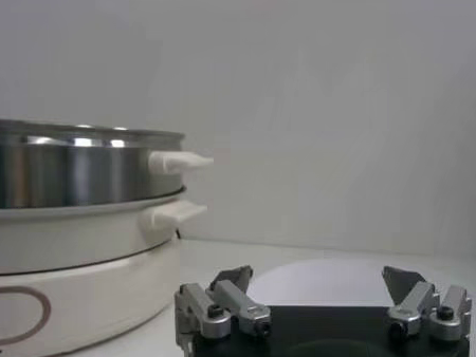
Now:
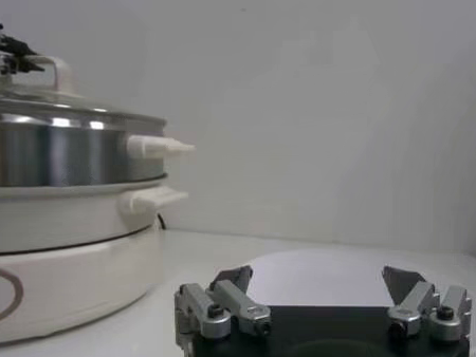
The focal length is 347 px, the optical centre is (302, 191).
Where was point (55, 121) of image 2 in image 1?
[77, 142]
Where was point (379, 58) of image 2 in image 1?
[392, 64]
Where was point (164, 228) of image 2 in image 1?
[181, 238]
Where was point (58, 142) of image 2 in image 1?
[81, 161]
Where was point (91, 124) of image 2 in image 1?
[112, 142]
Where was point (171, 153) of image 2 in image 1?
[190, 168]
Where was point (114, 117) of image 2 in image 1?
[135, 135]
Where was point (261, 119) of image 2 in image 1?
[275, 127]
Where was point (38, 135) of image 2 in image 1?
[61, 156]
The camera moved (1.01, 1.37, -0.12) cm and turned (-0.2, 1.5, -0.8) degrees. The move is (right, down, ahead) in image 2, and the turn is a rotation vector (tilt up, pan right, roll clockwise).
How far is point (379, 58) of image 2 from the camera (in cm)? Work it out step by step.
Match in image 1: (392, 64)
Lens distortion: small
Without the rotation = (392, 64) rotated by (0.2, -1.5, 0.8) degrees = (384, 65)
Parallax in y = 65 - 58 = 7 px, too small to triangulate
Depth ≈ 68.4 cm
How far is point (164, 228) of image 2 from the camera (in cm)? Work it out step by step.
Match in image 1: (181, 238)
Lens distortion: small
Without the rotation = (181, 238) rotated by (0.2, -1.5, 0.8) degrees = (170, 235)
Parallax in y = 235 - 228 = 7 px, too small to triangulate
Depth ≈ 75.4 cm
